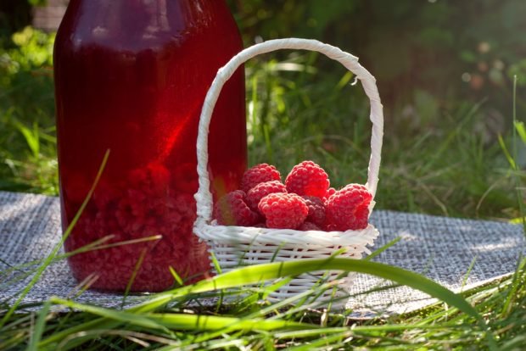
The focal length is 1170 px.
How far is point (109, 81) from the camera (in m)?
0.570
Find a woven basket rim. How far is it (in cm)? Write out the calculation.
Location: (282, 235)
Edges: (196, 233), (376, 236)
Apparent size = √((376 - 196)² + (236 - 233)²) = 180 px
Physical size ≈ 8.1 cm
Depth = focal length · physical size / apparent size = 1170 · 8.1 / 180 = 52.6 cm
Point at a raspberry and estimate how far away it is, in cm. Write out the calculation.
Location: (283, 210)
Edges: (258, 207), (308, 214)
Apparent size = √((308 - 258)² + (214 - 207)²) = 50 px
Physical size ≈ 2.3 cm
Depth = focal length · physical size / apparent size = 1170 · 2.3 / 50 = 53.8 cm
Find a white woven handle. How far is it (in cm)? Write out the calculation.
Location: (266, 48)
Edges: (197, 140), (373, 77)
Apparent size = √((373 - 197)² + (140 - 77)²) = 187 px
Physical size ≈ 8.8 cm
Depth = focal length · physical size / apparent size = 1170 · 8.8 / 187 = 55.1 cm
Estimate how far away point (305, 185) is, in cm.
57.4
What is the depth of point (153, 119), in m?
0.572
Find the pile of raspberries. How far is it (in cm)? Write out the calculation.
Location: (293, 200)
Edges: (219, 200), (368, 203)
Apparent size = √((368 - 219)² + (203 - 200)²) = 149 px
Physical size ≈ 7.0 cm
Depth = focal length · physical size / apparent size = 1170 · 7.0 / 149 = 55.0 cm
